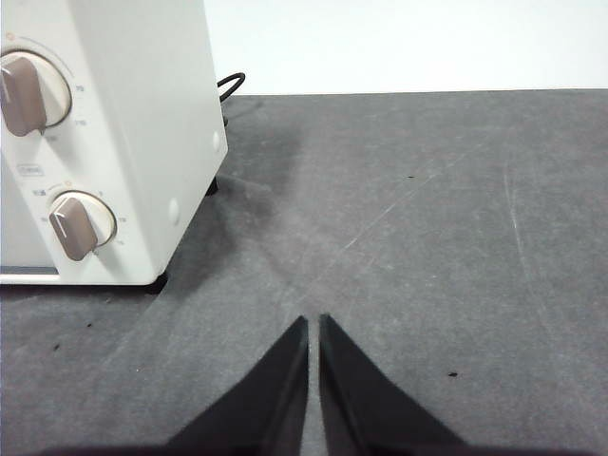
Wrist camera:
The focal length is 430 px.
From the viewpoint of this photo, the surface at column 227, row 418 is 7.2 cm away.
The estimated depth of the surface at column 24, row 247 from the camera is 26.6 cm.
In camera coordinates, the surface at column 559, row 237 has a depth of 34.2 cm.
